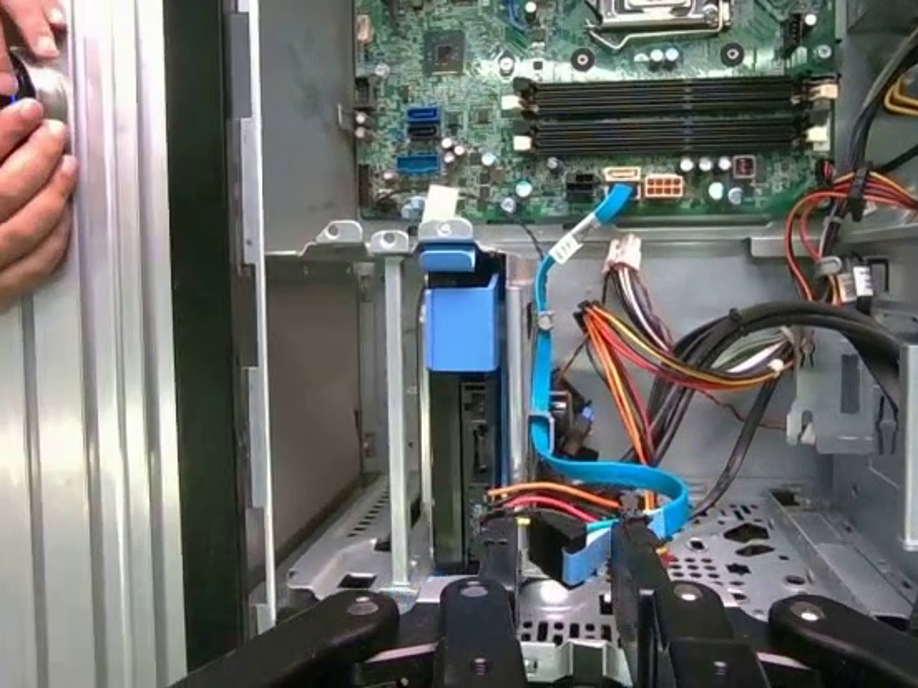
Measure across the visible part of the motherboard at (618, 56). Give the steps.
Physical size ≈ 24.8 cm
Opposite edges: (357, 56), (835, 56)
Size in pixels = 835 - 357 = 478 px
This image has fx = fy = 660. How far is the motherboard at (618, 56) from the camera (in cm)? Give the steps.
Depth = focal length · physical size / size in pixels = 660 · 24.8 / 478 = 34.2 cm
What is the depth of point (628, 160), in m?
0.34
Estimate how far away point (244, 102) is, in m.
0.20
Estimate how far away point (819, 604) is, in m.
0.11
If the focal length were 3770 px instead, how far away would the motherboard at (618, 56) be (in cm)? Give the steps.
Depth = focal length · physical size / size in pixels = 3770 · 24.8 / 478 = 195.6 cm
